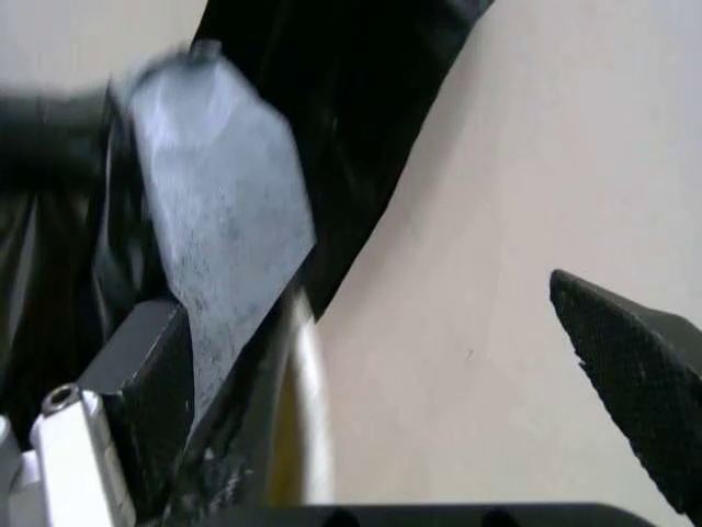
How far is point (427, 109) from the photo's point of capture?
0.853 ft

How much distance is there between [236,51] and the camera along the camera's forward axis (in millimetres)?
312

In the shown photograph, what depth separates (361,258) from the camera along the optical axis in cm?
38.9

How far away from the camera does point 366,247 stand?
0.383 metres

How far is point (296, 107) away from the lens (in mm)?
348

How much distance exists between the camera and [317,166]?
0.351 m

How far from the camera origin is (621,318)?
86 millimetres
